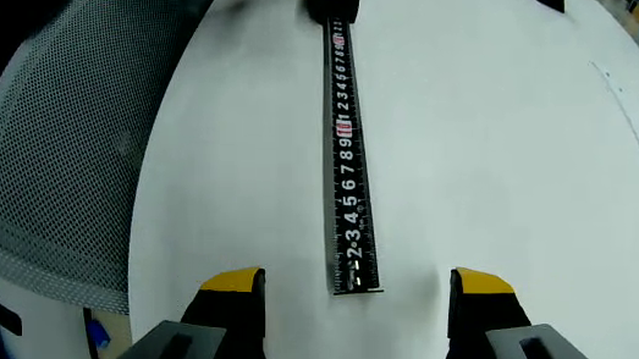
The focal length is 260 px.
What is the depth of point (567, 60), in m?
0.249
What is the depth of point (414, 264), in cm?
13.9
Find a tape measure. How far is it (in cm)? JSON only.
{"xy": [350, 222], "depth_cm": 13.8}
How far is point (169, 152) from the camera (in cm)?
16.8
